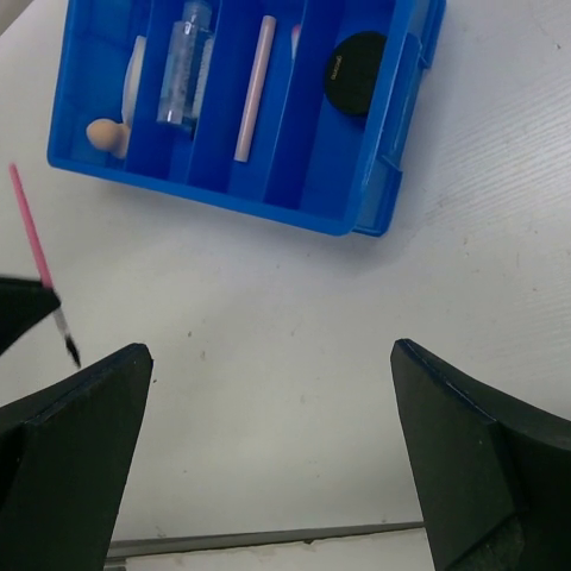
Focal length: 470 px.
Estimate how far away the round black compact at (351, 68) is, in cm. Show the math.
True size ~ 6.2 cm
Edge pixels: (341, 112), (361, 32)
Size in pixels = sqrt((361 - 341)**2 + (112 - 32)**2) = 82 px
Distance = focal length * true size / size in pixels = 470 * 6.2 / 82 = 35.5 cm
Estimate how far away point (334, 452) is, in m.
0.410
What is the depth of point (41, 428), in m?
0.084
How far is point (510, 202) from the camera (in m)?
0.336
